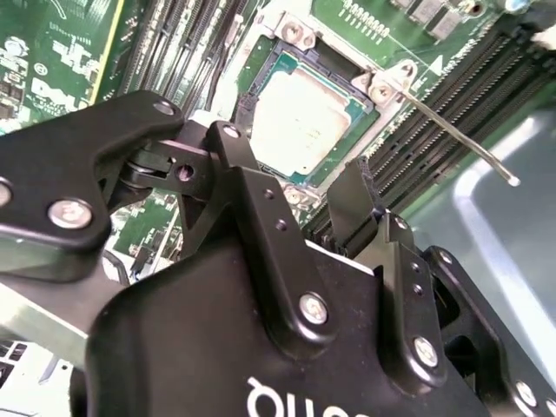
### Work out whether the thin locking lever at column 452, row 131 or the spot at pixel column 118, row 288 is the more distant one. Answer in a sentence.
As for the thin locking lever at column 452, row 131 and the spot at pixel column 118, row 288, the farther away is the thin locking lever at column 452, row 131.

### How much extra depth does the spot at pixel column 364, row 23 have over the spot at pixel column 546, row 340? Roughly is fine. Answer in a sentence.
The range offset of the spot at pixel column 364, row 23 beyond the spot at pixel column 546, row 340 is 20 millimetres.

### I want to know how far the spot at pixel column 546, row 340 is from the thin locking lever at column 452, row 131. Roughly is fine. Reply in plain English.
Straight-line distance, the spot at pixel column 546, row 340 to the thin locking lever at column 452, row 131: 79 millimetres.

### I'd like the distance from the camera to the spot at pixel column 321, row 50. Roughly is fine. Answer in a sentence.
The depth of the spot at pixel column 321, row 50 is 143 millimetres.

### Could you estimate how far the spot at pixel column 486, row 294 is from the camera? Roughly is fine. Answer in a sentence.
The spot at pixel column 486, row 294 is at a depth of 142 millimetres.

